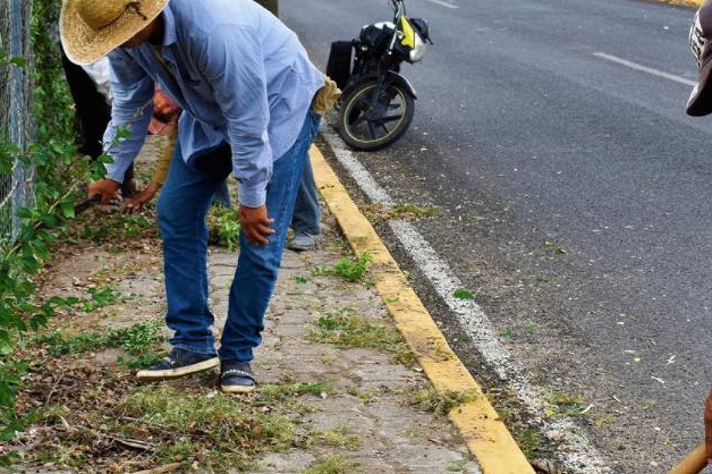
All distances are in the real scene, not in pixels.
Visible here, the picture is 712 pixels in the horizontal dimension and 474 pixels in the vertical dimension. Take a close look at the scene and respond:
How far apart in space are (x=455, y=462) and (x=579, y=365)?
1.36 meters

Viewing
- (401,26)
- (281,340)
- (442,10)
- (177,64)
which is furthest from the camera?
(442,10)

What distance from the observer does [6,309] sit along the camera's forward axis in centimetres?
365

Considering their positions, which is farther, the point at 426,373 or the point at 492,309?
the point at 492,309

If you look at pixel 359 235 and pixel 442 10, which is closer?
pixel 359 235

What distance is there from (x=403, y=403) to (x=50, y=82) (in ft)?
14.0

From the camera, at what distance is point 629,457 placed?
496cm

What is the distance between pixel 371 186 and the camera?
9738 mm

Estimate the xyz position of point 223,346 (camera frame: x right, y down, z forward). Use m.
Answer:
(-0.50, 0.41, 5.49)

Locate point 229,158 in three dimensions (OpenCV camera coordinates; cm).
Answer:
(-48, -30, 554)

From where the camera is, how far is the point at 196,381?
5.54 m

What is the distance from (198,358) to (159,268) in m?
1.76

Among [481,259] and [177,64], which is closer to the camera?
[177,64]

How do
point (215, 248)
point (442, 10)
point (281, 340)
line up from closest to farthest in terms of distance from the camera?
point (281, 340) < point (215, 248) < point (442, 10)

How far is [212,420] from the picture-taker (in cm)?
501

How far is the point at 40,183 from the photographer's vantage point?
384 cm

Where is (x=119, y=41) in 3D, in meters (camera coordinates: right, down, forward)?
(-0.76, -0.62, 4.74)

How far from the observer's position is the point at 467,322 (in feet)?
21.6

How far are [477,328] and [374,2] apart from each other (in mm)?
20480

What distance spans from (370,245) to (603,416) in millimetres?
2574

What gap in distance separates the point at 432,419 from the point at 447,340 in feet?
3.78

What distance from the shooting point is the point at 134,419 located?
511cm

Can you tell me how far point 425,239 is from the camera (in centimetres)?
818
